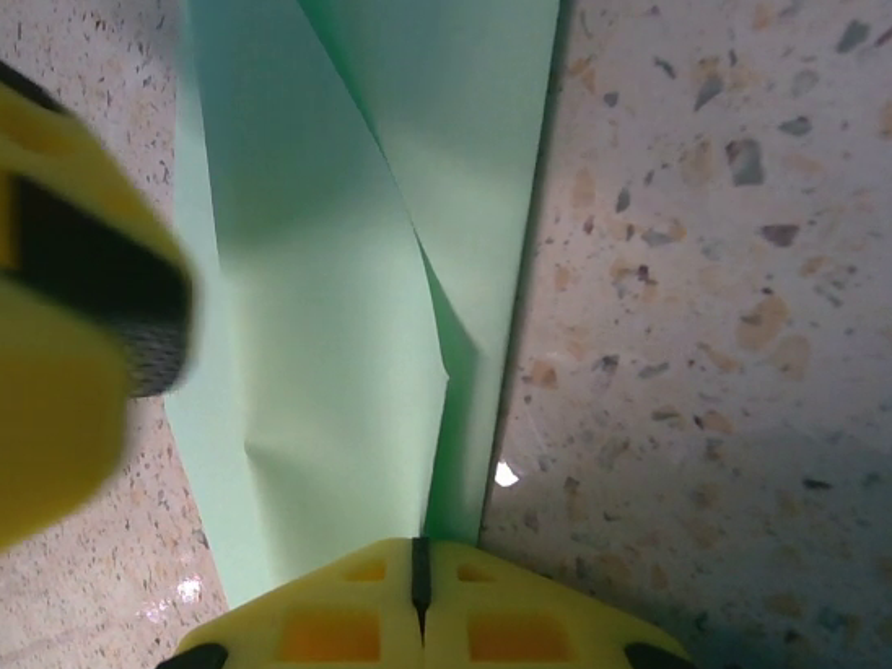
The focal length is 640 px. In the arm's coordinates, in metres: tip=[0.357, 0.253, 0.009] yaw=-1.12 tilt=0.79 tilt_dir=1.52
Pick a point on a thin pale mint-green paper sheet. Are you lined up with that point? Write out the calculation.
Thin pale mint-green paper sheet: pixel (368, 75)
Going straight down, the gripper lands at: (440, 567)
Error right in the image ≈ -0.011 m
Error up in the image ≈ 0.073 m
Image right, in the arm's axes = (cos(yaw), sin(yaw)) = (cos(-1.12), sin(-1.12)) = (0.436, -0.900)
Image up, in the arm's axes = (-sin(yaw), cos(yaw)) = (0.900, 0.436)
Move = error right * image right + error up * image up = -0.011 * (0.436, -0.900) + 0.073 * (0.900, 0.436) = (0.061, 0.042) m
New position = tip + move = (0.357, 0.253) + (0.061, 0.042) = (0.418, 0.295) m
Length of the move = sqrt(0.061^2 + 0.042^2) = 0.074 m
Lined up (within 0.02 m)? 0.074 >= 0.02, so no
